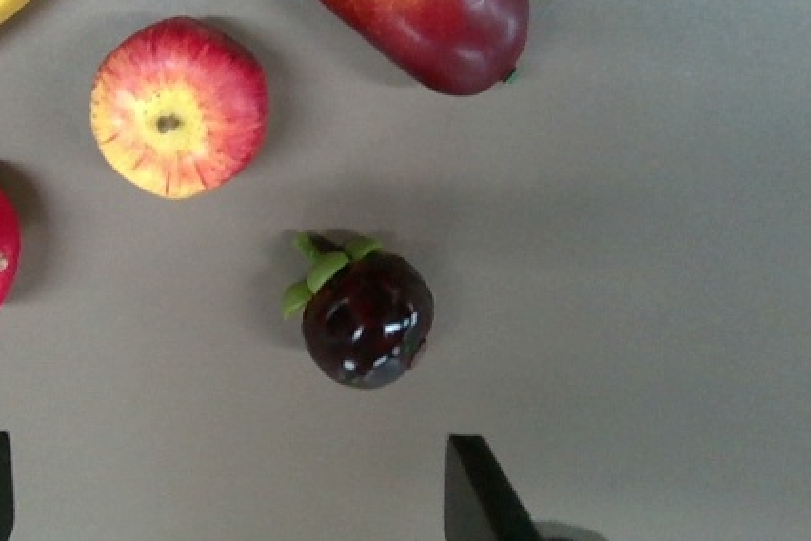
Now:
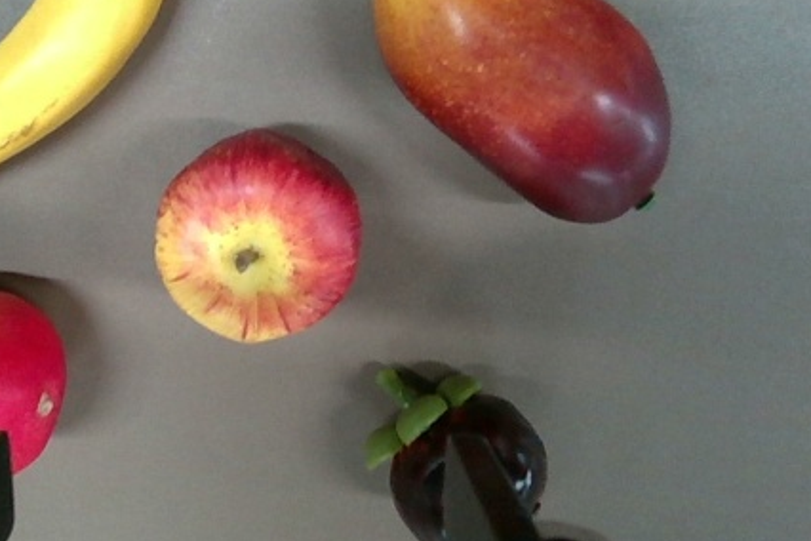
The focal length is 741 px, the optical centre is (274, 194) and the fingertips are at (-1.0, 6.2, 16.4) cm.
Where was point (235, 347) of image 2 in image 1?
[160, 202]
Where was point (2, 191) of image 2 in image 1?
out of view
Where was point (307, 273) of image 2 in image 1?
[218, 133]
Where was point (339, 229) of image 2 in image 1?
[245, 95]
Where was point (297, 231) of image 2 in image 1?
[209, 97]
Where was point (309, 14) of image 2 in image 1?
out of view
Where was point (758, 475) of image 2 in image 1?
[619, 322]
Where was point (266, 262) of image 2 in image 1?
[185, 126]
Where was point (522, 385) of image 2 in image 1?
[418, 247]
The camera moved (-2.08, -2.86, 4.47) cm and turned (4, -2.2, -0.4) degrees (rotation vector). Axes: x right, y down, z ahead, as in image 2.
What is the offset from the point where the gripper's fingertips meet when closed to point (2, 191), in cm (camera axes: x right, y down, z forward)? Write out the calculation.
In image 1: out of view, so can't triangulate
Depth ≈ 30.4 cm
Right of the camera = (x − centre x) × depth ÷ focal length = (2 − 274) × 30.4 ÷ 741 = -11.2 cm
Down from the camera = (y − centre y) × depth ÷ focal length = (191 − 194) × 30.4 ÷ 741 = -0.1 cm
Offset = (right, down, depth) − fingertips = (-11.2, -0.1, 30.4) − (-1.0, 6.2, 16.4) = (-10.2, -6.3, 14.0) cm
Between the fingers? no
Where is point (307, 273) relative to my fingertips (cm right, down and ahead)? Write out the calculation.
In image 1: (218, 133)
Lens distortion: small
Without the rotation = (218, 133) rotated by (-4, 2.2, 0.4) degrees = (247, 185)
Disparity in y = 185 − 273 = -88 px
Pixels from centre = 185 − 194 = -9 px
Depth = (focal length × move down − pixels from centre × move ahead) ÷ disparity = (741 × (-2.86) − (-9) × 4.47) ÷ (-88) = (-2119.26 − (-40.23)) ÷ (-88) = -2079.03 ÷ (-88) = 23.6 cm
Right of the camera = (x − centre x) × depth ÷ focal length = (307 − 274) × 23.6 ÷ 741 = 1.1 cm
Down from the camera = (y − centre y) × depth ÷ focal length = (273 − 194) × 23.6 ÷ 741 = 2.5 cm
Offset = (right, down, depth) − fingertips = (1.1, 2.5, 23.6) − (-1.0, 6.2, 16.4) = (2.1, -3.7, 7.2) cm
Between the fingers? no
